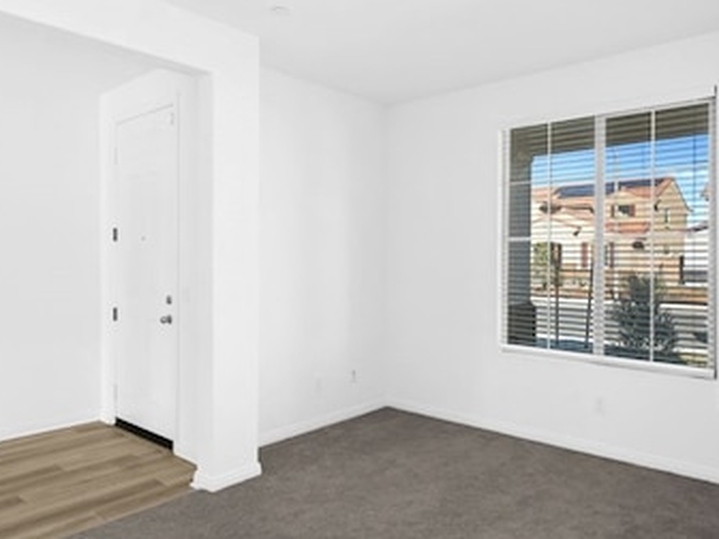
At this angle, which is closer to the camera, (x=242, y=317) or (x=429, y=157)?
(x=242, y=317)

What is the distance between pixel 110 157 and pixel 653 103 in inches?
169

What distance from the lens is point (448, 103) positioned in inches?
198

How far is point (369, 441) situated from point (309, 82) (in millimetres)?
2897

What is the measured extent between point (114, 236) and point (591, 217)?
3.88 metres

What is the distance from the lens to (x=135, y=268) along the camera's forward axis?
4856 mm

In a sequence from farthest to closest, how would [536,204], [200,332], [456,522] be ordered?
[536,204], [200,332], [456,522]

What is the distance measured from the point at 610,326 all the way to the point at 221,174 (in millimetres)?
2878

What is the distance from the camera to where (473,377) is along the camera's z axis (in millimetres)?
4887

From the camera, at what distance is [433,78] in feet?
15.2

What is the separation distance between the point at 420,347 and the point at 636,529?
2498mm

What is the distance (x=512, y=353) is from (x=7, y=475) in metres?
3.58

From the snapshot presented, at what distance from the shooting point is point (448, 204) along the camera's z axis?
5.04m

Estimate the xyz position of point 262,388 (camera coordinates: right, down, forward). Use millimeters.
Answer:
(-716, 887, 4550)

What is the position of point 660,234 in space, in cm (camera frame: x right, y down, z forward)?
(205, -24, 387)

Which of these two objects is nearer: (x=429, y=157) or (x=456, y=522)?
(x=456, y=522)

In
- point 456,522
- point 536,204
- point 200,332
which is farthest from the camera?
point 536,204

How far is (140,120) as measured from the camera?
4658mm

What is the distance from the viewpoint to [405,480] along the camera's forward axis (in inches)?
147

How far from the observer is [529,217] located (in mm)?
4617

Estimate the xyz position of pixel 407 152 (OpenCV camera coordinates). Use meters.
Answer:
(0.46, -1.07, 5.34)

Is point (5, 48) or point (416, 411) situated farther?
point (416, 411)

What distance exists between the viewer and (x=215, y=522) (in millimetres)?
3226
